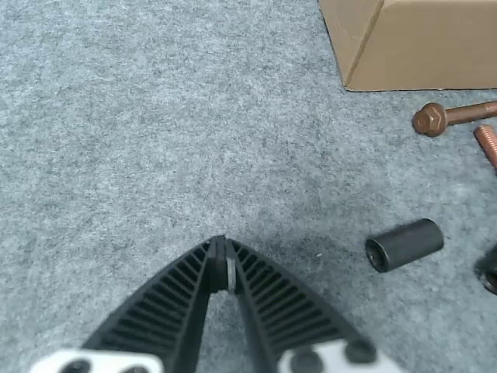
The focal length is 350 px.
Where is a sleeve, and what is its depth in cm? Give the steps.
Location: (404, 245)
Edges: (368, 258), (439, 229)
Apparent size = √((439 - 368)² + (258 - 229)²) = 77 px
True size ≈ 3.8 cm
Distance = focal length · true size / apparent size = 350 · 3.8 / 77 = 17.3 cm
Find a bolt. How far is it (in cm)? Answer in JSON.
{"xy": [435, 118], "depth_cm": 21.0}
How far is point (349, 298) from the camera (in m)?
0.175
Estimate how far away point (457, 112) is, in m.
0.219
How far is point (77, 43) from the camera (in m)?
0.240
